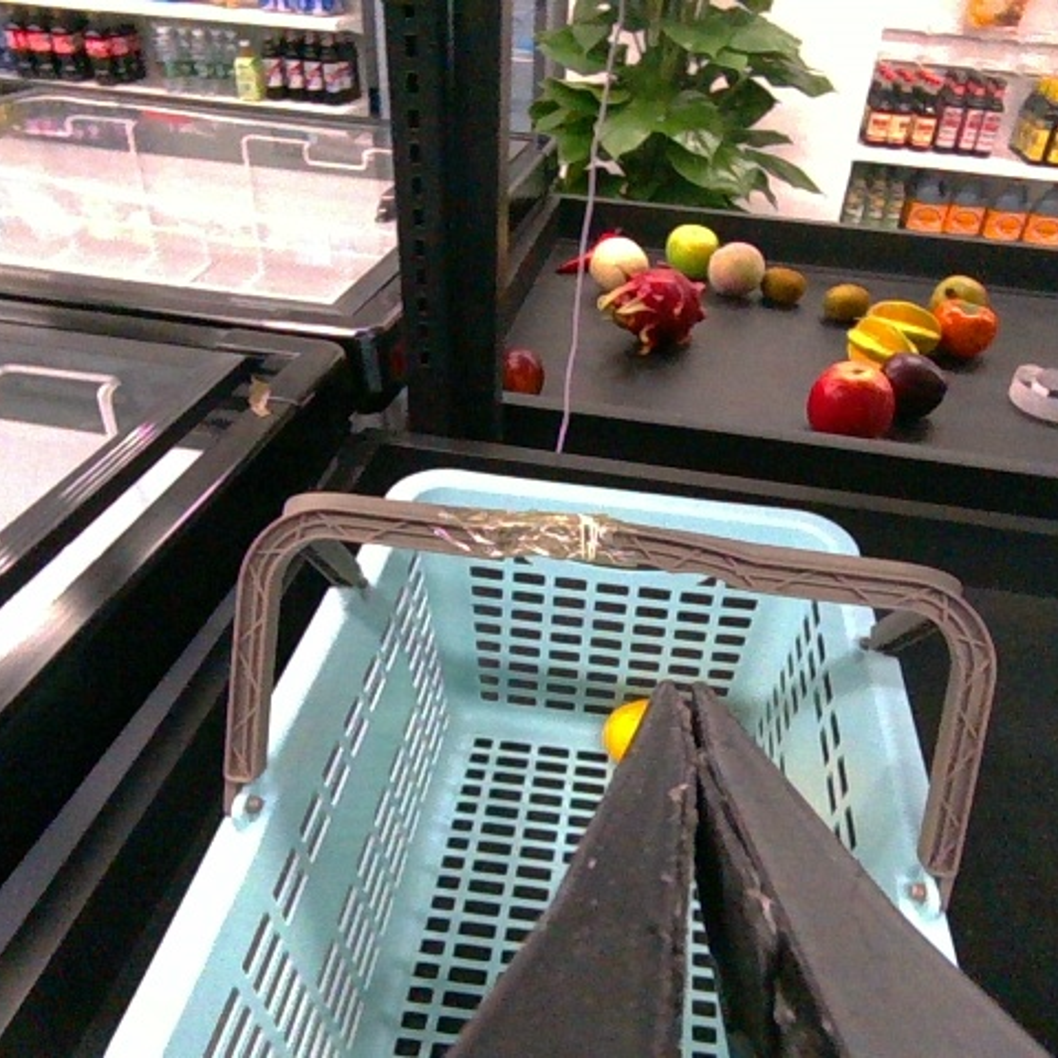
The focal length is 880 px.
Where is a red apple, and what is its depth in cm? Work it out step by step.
Location: (854, 395)
Edges: (811, 393), (893, 404)
Size in the image = √((893 - 811)² + (404 - 393)²) = 83 px
True size ≈ 9.4 cm
Distance = focal length · true size / size in the image = 880 · 9.4 / 83 = 99.7 cm
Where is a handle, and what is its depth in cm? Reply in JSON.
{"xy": [318, 519], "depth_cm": 33.3}
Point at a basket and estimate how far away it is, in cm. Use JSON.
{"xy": [382, 865], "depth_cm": 50.7}
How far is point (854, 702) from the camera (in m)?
0.452
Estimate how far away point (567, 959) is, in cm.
6.1
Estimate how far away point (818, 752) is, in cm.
48.4
